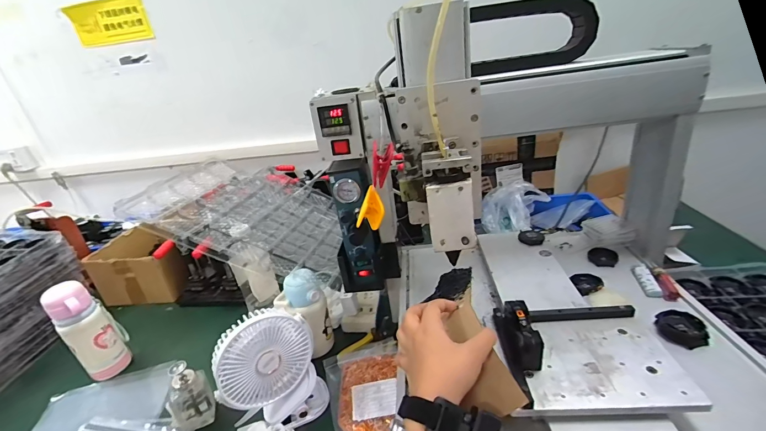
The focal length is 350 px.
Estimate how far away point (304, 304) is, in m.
0.648
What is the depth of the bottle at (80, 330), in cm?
71.1
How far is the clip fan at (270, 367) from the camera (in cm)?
56.6
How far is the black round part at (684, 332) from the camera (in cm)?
47.9
